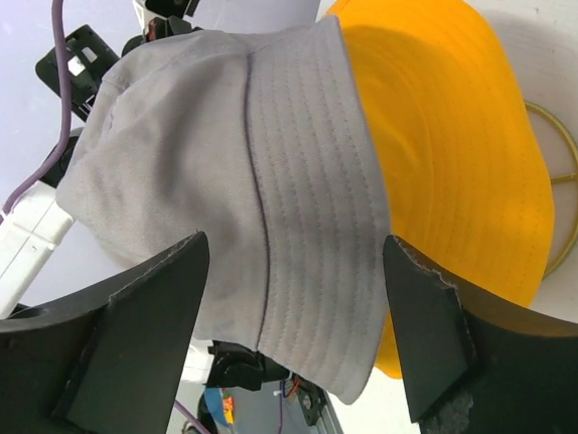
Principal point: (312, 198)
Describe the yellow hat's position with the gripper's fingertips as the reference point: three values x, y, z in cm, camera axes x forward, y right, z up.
2.3, 7.4, 2.5

